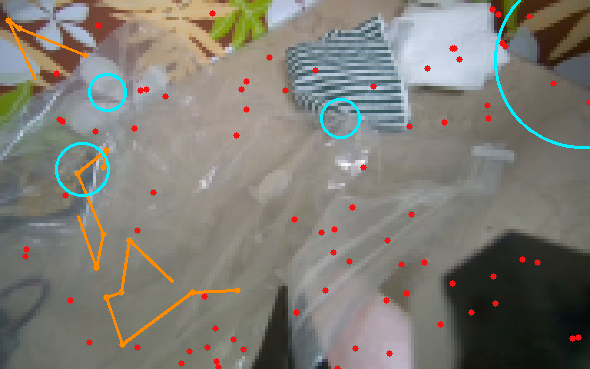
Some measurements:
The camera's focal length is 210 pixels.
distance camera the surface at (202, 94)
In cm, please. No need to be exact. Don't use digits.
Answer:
Forty-five centimetres.
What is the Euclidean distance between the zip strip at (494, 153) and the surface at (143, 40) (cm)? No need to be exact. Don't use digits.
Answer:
Sixty-six centimetres.
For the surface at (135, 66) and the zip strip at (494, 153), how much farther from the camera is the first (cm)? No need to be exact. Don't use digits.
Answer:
Twelve centimetres.
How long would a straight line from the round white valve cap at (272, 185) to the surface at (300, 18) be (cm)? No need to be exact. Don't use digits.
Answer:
Forty-four centimetres.
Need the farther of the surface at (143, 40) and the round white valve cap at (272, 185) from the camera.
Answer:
The surface at (143, 40).
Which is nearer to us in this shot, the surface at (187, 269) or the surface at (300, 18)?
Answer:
The surface at (187, 269).
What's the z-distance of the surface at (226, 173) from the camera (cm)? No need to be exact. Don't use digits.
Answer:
Thirty-five centimetres.
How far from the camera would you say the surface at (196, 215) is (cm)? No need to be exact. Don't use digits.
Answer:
Thirty-three centimetres.
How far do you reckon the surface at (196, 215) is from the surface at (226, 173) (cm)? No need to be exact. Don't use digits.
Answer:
Eight centimetres.
